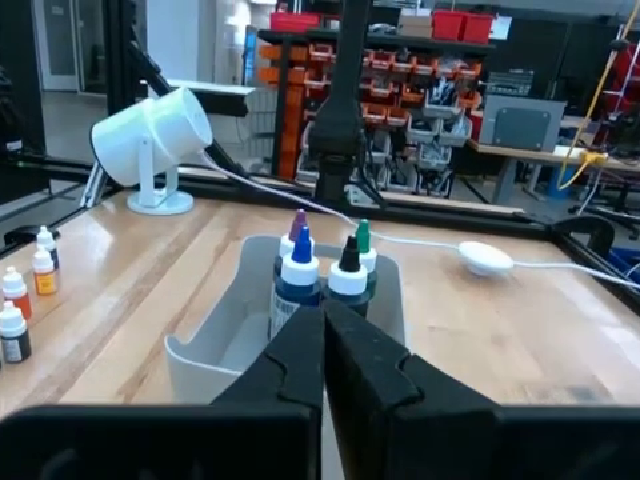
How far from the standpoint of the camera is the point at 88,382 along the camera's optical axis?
1.007 feet

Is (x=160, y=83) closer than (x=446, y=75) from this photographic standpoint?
Yes

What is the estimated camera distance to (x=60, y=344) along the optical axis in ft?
1.111

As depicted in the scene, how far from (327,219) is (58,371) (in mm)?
460

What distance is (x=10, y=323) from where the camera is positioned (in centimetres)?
30.1

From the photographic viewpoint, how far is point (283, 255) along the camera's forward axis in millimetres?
345

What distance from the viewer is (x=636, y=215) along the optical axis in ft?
11.334

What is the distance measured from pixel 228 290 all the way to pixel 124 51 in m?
0.502

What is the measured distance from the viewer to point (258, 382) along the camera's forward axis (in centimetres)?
6.4

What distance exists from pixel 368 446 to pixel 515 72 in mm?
3824

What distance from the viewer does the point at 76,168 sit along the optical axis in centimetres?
73.5

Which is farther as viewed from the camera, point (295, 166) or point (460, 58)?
point (295, 166)

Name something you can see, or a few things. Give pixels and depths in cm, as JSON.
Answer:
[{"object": "tray", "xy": [212, 339], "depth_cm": 31.7}, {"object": "food coloring bottles", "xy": [304, 272], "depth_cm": 30.6}, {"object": "white lamp", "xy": [151, 139], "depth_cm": 58.6}]

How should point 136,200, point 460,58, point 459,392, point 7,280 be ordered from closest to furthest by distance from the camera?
point 459,392
point 7,280
point 136,200
point 460,58

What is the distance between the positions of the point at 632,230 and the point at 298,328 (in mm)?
3942

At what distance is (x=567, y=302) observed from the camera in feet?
1.752

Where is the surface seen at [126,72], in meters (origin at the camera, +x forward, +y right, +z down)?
(0.654, -0.305, -0.263)

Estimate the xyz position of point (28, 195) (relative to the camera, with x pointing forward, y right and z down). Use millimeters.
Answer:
(2772, -1985, -305)
